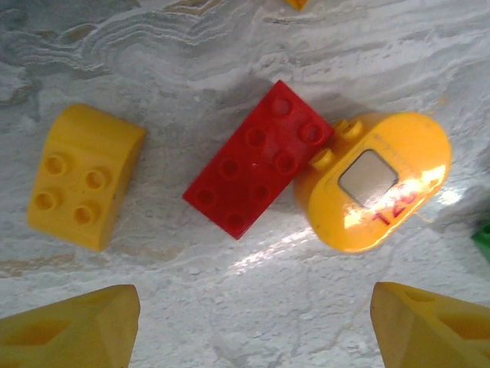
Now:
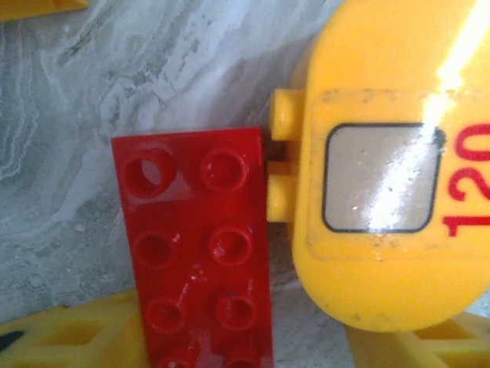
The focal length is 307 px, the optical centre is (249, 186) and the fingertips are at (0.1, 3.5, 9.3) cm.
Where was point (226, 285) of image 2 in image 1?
[266, 179]
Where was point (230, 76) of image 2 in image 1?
[329, 95]
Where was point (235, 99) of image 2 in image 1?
[322, 107]
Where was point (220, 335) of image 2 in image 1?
[243, 196]
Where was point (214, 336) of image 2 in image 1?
[240, 195]
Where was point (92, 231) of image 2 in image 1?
[201, 105]
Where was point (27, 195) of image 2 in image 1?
[186, 59]
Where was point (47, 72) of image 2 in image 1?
[254, 18]
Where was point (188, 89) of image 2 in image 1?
[307, 84]
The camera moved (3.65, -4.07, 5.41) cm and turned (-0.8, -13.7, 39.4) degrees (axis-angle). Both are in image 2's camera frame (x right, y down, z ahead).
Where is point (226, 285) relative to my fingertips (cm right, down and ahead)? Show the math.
In image 1: (266, 179)
Lens distortion: small
Corrected for the turn = (266, 179) rotated by (0.8, 13.7, -39.4) degrees = (326, 140)
Disparity in y = 140 - 285 = -145 px
Pixels from centre = 140 - 186 = -46 px
Depth = (focal length * move down - pixels from centre * move ahead) / disparity = (307 * (-4.07) - (-46) * 5.41) / (-145) = (-1249.49 - (-248.86)) / (-145) = -1000.63 / (-145) = 6.9 cm
Right of the camera = (x - centre x) * depth / focal length = (226 - 249) * 6.9 / 307 = -0.5 cm
Down from the camera = (y - centre y) * depth / focal length = (285 - 186) * 6.9 / 307 = 2.2 cm
From the fingertips = (right, down, depth) - fingertips = (-0.5, 2.2, 6.9) - (0.1, 3.5, 9.3) = (-0.6, -1.3, -2.4) cm
Between the fingers? no
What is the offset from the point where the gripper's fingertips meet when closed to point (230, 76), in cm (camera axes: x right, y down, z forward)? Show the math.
In image 1: (329, 95)
Lens distortion: small
Corrected for the turn = (329, 95) rotated by (0.8, 13.7, -39.4) degrees = (322, 27)
Disparity in x = 322 - 230 = 92 px
Pixels from centre = 322 - 249 = 73 px
Depth = (focal length * move right - pixels from centre * move ahead) / disparity = (307 * 3.65 - 73 * 5.41) / 92 = (1120.55 - 394.93) / 92 = 725.62 / 92 = 7.9 cm
Right of the camera = (x - centre x) * depth / focal length = (230 - 249) * 7.9 / 307 = -0.5 cm
Down from the camera = (y - centre y) * depth / focal length = (76 - 186) * 7.9 / 307 = -2.8 cm
From the fingertips = (right, down, depth) - fingertips = (-0.5, -2.8, 7.9) - (0.1, 3.5, 9.3) = (-0.6, -6.3, -1.4) cm
Between the fingers? no
